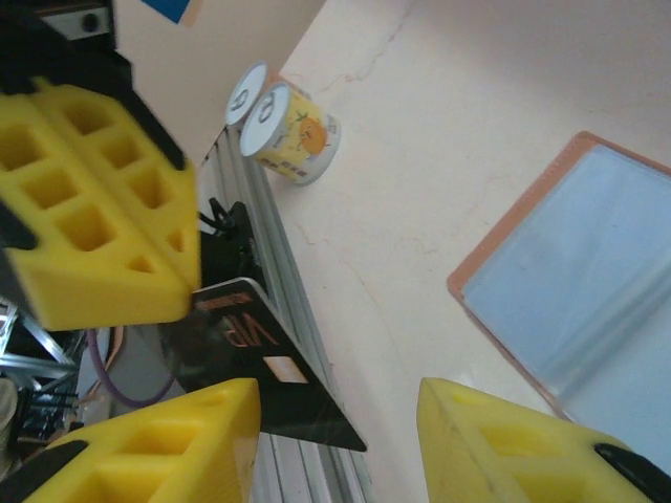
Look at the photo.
<question>Camera view: the black VIP card at (273, 367) left or right of the gripper? Format: JSON</question>
<answer>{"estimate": "left"}</answer>
<question>If we only count the gripper's forward direction, how far is the black VIP card at (273, 367) from the fingertips in meters? Format: JSON</question>
<answer>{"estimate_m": 0.012}</answer>
